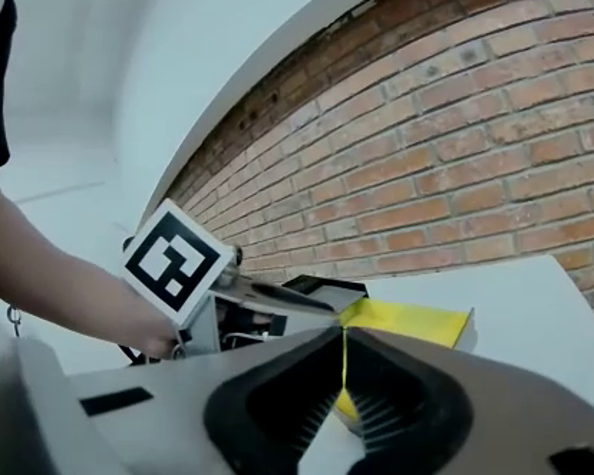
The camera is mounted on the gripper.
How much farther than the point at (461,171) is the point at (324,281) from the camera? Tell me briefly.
Roughly 5.8 inches.
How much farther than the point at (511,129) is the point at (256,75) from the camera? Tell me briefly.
Roughly 11.8 inches.
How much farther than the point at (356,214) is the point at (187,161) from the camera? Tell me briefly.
Roughly 19.8 inches.
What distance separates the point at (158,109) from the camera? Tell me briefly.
Looks like 38.0 inches.
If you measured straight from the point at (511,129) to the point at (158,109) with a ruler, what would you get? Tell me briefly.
Around 55.5 inches, point to point.
